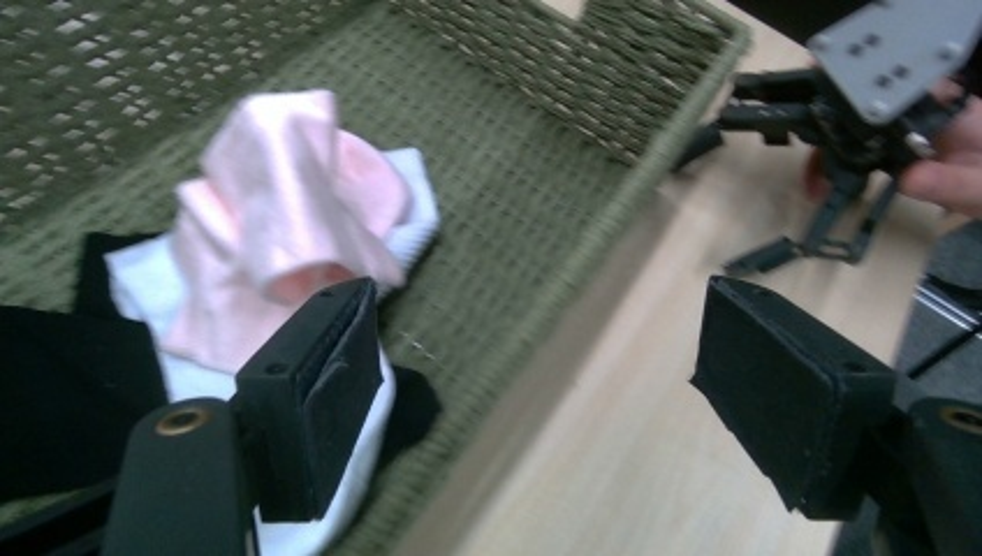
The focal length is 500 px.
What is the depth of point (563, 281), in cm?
15.7
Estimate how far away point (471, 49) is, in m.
0.358
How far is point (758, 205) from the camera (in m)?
0.346
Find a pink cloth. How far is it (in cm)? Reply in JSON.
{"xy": [295, 205], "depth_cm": 18.6}
